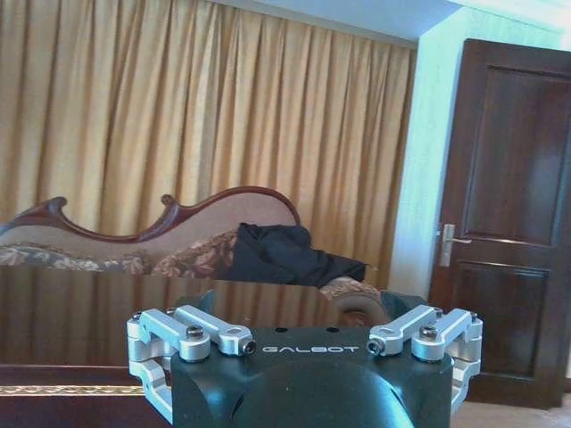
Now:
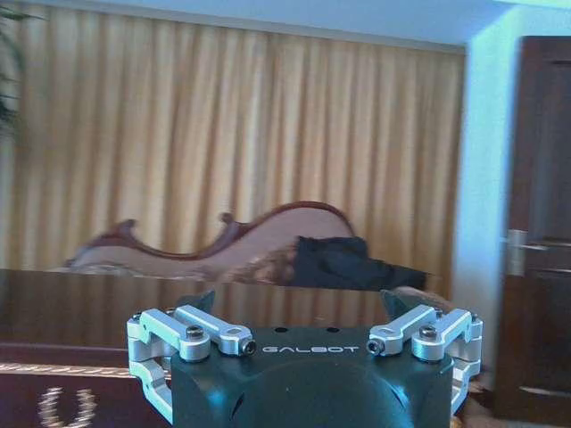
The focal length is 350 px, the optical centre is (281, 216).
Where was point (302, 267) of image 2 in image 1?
[242, 254]
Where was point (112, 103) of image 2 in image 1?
[41, 65]
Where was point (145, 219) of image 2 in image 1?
[79, 198]
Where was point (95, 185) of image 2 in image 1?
[20, 157]
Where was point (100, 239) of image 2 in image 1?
[24, 217]
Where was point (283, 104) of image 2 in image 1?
[234, 84]
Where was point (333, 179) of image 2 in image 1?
[282, 165]
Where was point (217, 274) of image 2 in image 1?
[155, 258]
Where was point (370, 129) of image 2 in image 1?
[321, 117]
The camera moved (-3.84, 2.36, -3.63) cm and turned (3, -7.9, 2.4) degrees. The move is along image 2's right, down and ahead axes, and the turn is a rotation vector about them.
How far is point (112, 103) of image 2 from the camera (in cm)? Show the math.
Match in image 1: (41, 65)
Lens distortion: small
Corrected for the turn = (41, 65) rotated by (-3, 7.9, -2.4) degrees = (105, 105)
Shift in x = 105 - 112 = -7 px, too small to triangulate
Depth by eye ≈ 253.5 cm
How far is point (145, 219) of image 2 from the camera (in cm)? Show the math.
Match in image 1: (79, 198)
Lens distortion: small
Corrected for the turn = (79, 198) rotated by (-3, 7.9, -2.4) degrees = (139, 224)
Shift in x = 139 - 145 = -6 px, too small to triangulate
Depth by eye ≈ 257.3 cm
